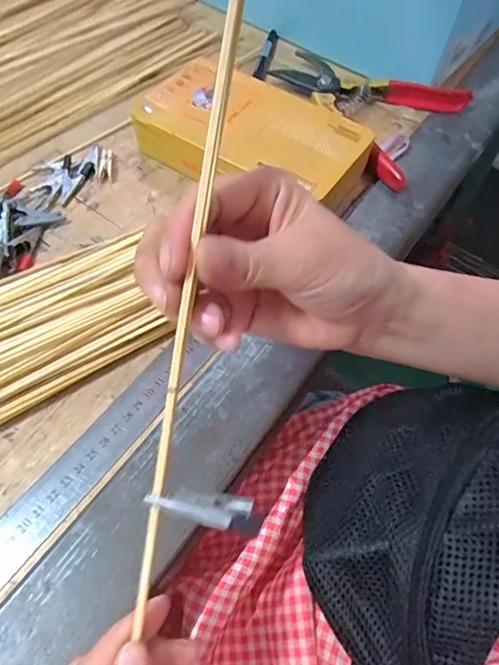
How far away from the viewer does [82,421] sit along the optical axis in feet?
0.946

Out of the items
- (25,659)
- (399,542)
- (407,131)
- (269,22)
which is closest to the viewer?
(25,659)

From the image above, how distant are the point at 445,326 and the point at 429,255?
99.7 cm

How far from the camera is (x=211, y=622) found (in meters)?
0.293

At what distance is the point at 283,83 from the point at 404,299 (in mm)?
325

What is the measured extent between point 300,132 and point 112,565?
33.5 centimetres

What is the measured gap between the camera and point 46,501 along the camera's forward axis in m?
0.263

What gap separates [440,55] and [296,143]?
17.9 centimetres

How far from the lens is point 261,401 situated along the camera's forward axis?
0.973ft

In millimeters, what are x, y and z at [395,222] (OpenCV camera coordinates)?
(119, -89, 374)

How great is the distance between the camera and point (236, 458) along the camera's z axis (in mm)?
277

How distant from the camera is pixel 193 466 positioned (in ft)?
0.895

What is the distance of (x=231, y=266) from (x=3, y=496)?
0.200 m

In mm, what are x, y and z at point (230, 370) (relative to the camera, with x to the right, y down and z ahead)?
(-13, 25, 306)

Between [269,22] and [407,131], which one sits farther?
[269,22]

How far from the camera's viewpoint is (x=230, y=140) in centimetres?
36.3

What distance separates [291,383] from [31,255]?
21.7 cm

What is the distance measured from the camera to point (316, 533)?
0.297 meters

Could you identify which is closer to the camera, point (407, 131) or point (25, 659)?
point (25, 659)

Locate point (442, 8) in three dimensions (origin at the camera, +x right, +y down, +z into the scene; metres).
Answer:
(0.163, -0.275, 0.389)

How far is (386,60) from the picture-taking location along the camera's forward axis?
0.461 metres

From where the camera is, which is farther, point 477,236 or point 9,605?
point 477,236

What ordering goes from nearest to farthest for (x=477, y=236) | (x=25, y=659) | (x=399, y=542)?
(x=25, y=659) < (x=399, y=542) < (x=477, y=236)
